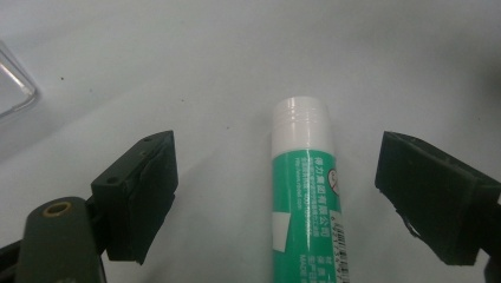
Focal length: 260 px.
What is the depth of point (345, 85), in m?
0.149
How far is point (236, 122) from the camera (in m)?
0.130
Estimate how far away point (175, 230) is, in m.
0.103
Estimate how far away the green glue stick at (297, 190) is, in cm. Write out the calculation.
Real span ≈ 2.4 cm
Edges: (272, 191), (338, 189)
Apparent span = sqrt((338 - 272)^2 + (191 - 189)^2) = 66 px
Distance from the camera = focal length * real span / apparent span = 260 * 2.4 / 66 = 9.5 cm
